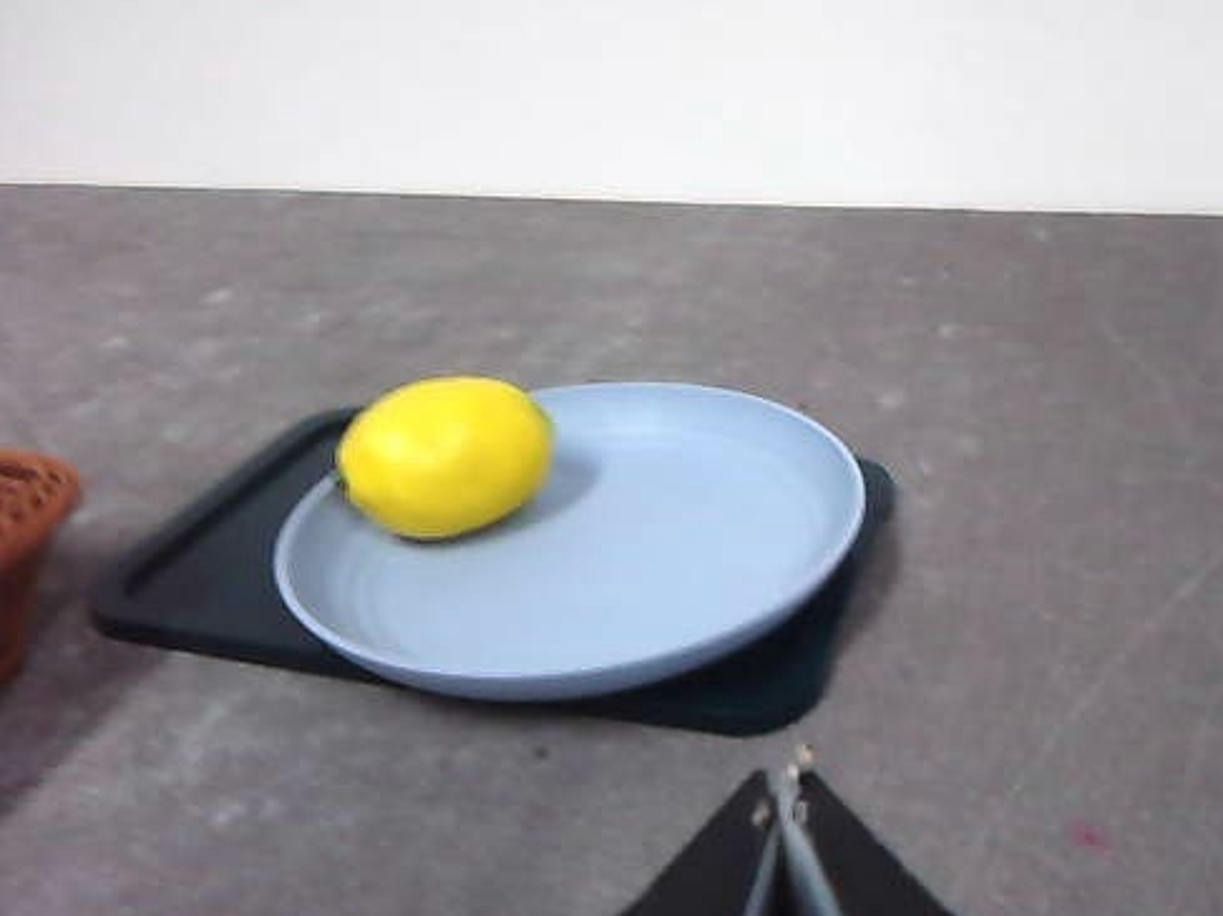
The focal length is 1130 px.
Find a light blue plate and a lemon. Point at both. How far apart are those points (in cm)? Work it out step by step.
Light blue plate: pixel (637, 572), depth ~ 40.0 cm
Lemon: pixel (446, 454), depth ~ 39.1 cm
Gap across the image ~ 7.6 cm
Depth gap = 40.0 - 39.1 = 0.9 cm
Straight-line distance = sqrt(gap across the image**2 + depth gap**2) = sqrt(7.6**2 + 0.9**2) = 7.7 cm
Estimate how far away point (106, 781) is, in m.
0.34
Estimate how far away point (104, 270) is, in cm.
71.3
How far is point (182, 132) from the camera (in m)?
0.84
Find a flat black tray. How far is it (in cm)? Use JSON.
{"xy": [197, 580], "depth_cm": 41.7}
